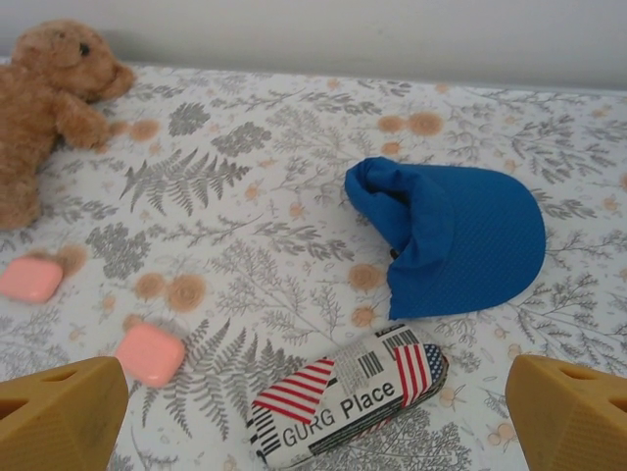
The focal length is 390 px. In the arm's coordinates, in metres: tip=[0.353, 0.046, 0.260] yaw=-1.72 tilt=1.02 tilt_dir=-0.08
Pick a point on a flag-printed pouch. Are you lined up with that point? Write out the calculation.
Flag-printed pouch: pixel (340, 397)
Spot straight below the gripper: (350, 441)
Offset right in the image ~ -0.006 m
Offset up in the image ~ 0.028 m
Image right, in the arm's axes = (cos(yaw), sin(yaw)) = (cos(-1.72), sin(-1.72)) = (-0.149, -0.989)
Image up, in the arm's axes = (-sin(yaw), cos(yaw)) = (0.989, -0.149)
Move = offset right * image right + offset up * image up = -0.006 * (-0.149, -0.989) + 0.028 * (0.989, -0.149) = (0.029, 0.002) m
New position = tip + move = (0.353, 0.046) + (0.029, 0.002) = (0.382, 0.048) m
Distance to move = sqrt(0.029**2 + 0.002**2) = 0.029 m
Lined up (within 0.02 m)? 0.029 >= 0.02, so no
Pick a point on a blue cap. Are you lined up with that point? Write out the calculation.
Blue cap: pixel (464, 228)
Spot straight below the gripper: (350, 441)
Offset right in the image ~ 0.107 m
Offset up in the image ~ 0.161 m
Image right, in the arm's axes = (cos(yaw), sin(yaw)) = (cos(-1.72), sin(-1.72)) = (-0.149, -0.989)
Image up, in the arm's axes = (-sin(yaw), cos(yaw)) = (0.989, -0.149)
Move = offset right * image right + offset up * image up = 0.107 * (-0.149, -0.989) + 0.161 * (0.989, -0.149) = (0.143, -0.130) m
New position = tip + move = (0.353, 0.046) + (0.143, -0.130) = (0.496, -0.084) m
Distance to move = sqrt(0.143**2 + (-0.130)**2) = 0.193 m
Lined up (within 0.02 m)? 0.193 >= 0.02, so no
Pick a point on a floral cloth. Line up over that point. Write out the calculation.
Floral cloth: pixel (210, 226)
Spot straight below the gripper: (350, 441)
Offset right in the image ~ -0.142 m
Offset up in the image ~ 0.209 m
Image right, in the arm's axes = (cos(yaw), sin(yaw)) = (cos(-1.72), sin(-1.72)) = (-0.149, -0.989)
Image up, in the arm's axes = (-sin(yaw), cos(yaw)) = (0.989, -0.149)
Move = offset right * image right + offset up * image up = -0.142 * (-0.149, -0.989) + 0.209 * (0.989, -0.149) = (0.228, 0.109) m
New position = tip + move = (0.353, 0.046) + (0.228, 0.109) = (0.581, 0.155) m
Distance to move = sqrt(0.228**2 + 0.109**2) = 0.253 m
Lined up to begin with (within 0.02 m)? 0.253 >= 0.02, so no
